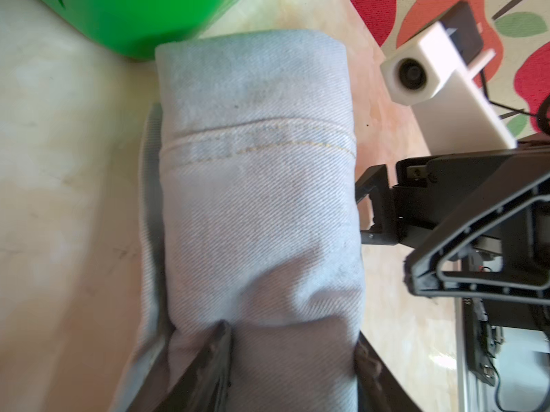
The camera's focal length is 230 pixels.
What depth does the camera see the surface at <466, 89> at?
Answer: 11.0 cm
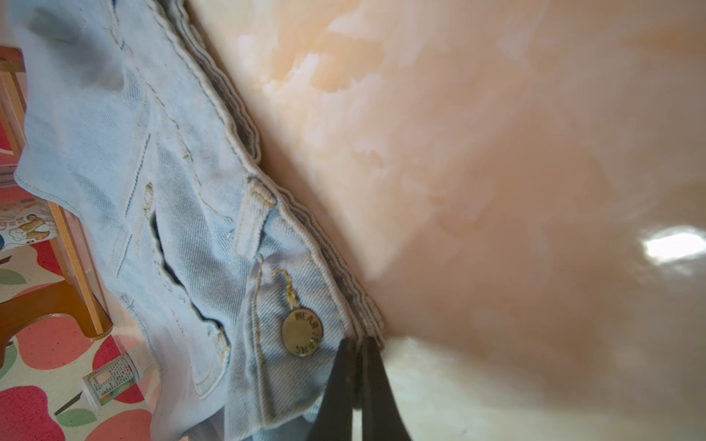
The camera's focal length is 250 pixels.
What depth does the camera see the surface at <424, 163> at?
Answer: 7.6 cm
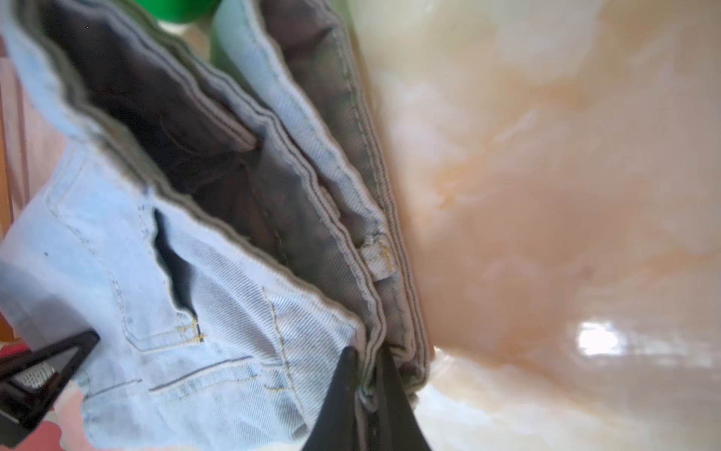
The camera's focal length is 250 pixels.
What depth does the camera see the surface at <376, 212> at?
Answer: 9.4 cm
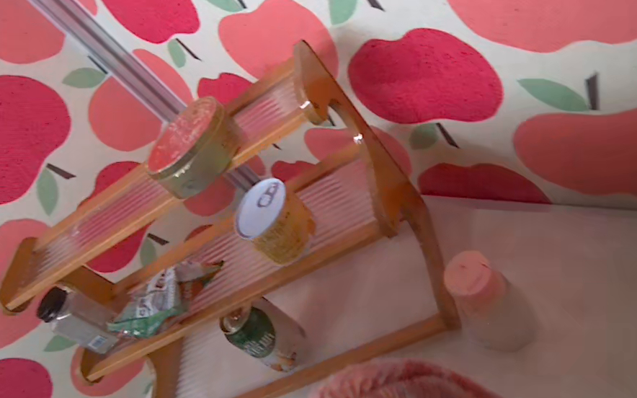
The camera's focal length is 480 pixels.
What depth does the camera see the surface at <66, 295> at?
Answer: 64.6 cm
